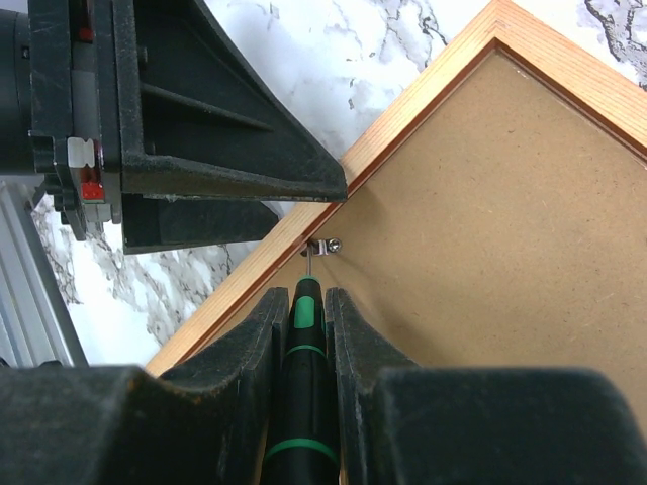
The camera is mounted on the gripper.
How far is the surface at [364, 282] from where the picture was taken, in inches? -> 7.6
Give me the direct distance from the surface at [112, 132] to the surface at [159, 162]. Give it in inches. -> 0.5
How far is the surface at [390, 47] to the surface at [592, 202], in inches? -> 4.9
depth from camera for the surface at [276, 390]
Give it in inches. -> 3.4
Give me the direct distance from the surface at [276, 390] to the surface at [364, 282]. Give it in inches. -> 4.3
